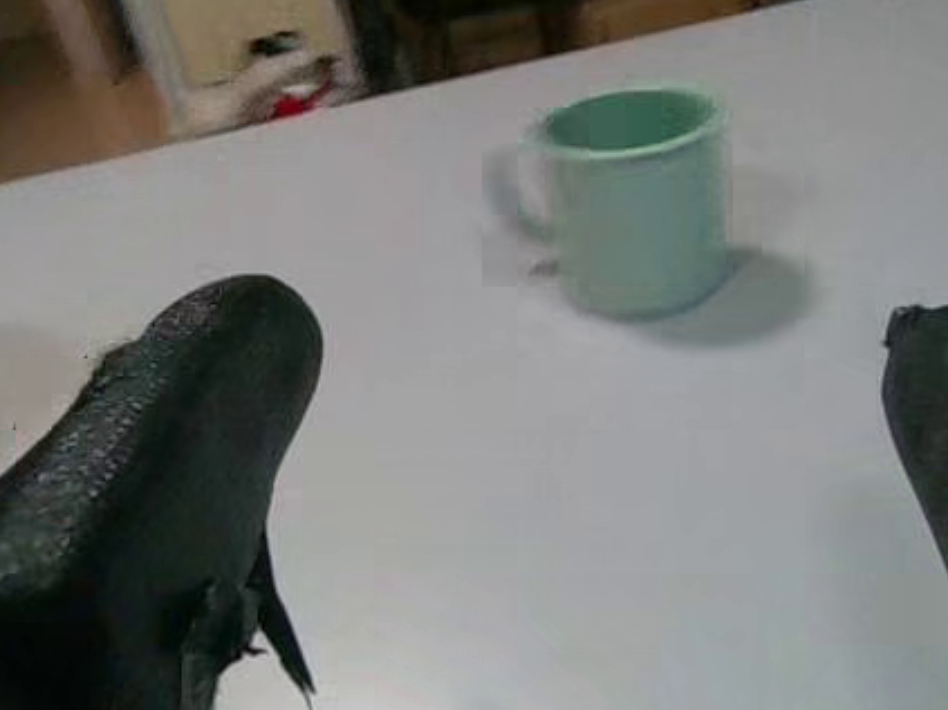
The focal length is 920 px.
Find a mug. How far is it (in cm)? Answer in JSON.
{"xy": [635, 160], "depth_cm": 35.7}
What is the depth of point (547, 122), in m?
0.408
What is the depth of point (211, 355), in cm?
7.9
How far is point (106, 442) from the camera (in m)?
0.066
